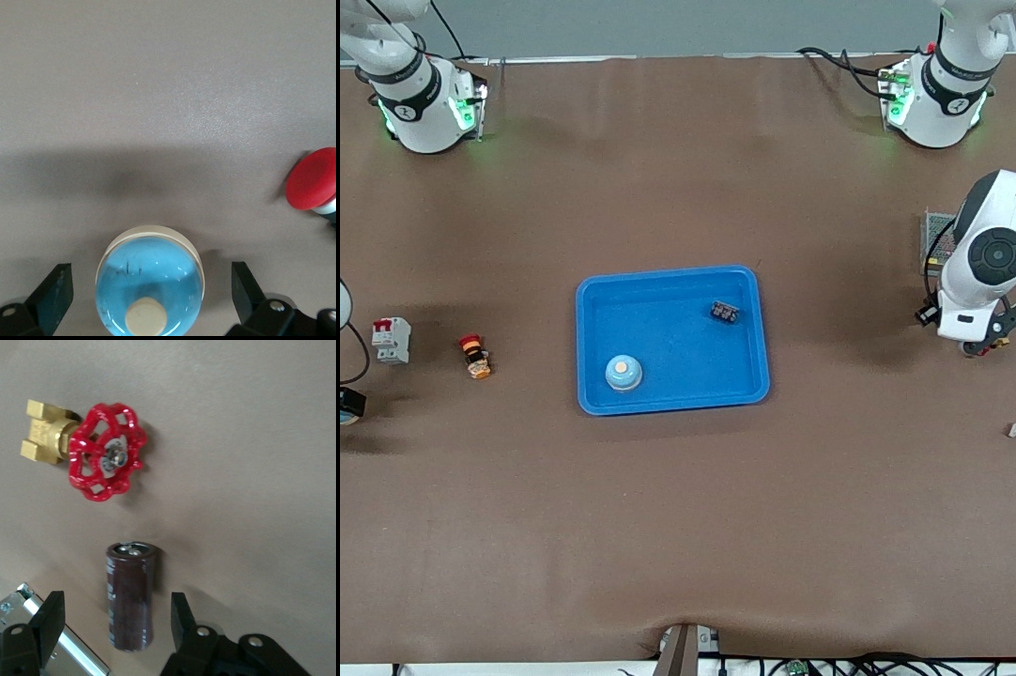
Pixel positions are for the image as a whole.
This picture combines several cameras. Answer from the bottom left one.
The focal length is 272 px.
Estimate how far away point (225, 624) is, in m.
0.170
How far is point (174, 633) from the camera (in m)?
0.143
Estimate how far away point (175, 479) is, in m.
0.161
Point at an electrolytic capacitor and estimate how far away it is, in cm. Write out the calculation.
Position in the image: (130, 593)
Edge pixels: (133, 542), (133, 651)
Size in pixels = 651 − 542 = 109 px
Physical size ≈ 6.5 cm
Distance from the camera = focal length × physical size ÷ size in pixels = 272 × 6.5 ÷ 109 = 16.2 cm
